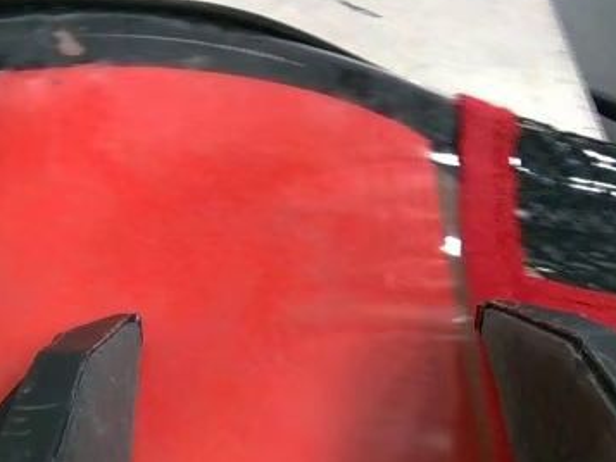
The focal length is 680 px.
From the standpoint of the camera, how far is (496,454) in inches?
4.23

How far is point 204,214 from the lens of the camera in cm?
12.9

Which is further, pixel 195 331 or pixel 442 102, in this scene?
pixel 442 102

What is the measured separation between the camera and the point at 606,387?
0.244 feet

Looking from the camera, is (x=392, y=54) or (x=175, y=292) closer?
(x=175, y=292)

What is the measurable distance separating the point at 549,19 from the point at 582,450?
0.17 m

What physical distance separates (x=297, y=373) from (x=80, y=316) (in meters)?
0.04

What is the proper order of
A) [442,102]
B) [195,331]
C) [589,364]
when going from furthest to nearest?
[442,102], [195,331], [589,364]

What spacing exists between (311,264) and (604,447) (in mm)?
63

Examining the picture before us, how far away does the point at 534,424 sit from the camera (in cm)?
9.0

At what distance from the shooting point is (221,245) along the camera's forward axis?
12.6cm

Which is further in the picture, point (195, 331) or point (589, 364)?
point (195, 331)

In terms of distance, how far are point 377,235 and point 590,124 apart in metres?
0.09

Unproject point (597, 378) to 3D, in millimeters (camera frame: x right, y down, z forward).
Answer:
(31, 16, 76)

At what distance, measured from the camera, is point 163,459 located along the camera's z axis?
0.10m

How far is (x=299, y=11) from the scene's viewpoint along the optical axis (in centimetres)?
20.3

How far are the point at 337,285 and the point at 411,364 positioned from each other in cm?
1.9

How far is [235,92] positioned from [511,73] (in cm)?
9.0

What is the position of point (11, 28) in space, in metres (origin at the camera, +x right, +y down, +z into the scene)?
(-0.068, -0.047, 0.151)

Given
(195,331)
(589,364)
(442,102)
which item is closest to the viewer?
(589,364)

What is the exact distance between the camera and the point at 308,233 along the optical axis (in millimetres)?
130

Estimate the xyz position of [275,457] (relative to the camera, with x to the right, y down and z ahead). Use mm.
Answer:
(-5, 34, 101)

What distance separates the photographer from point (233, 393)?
0.351 feet
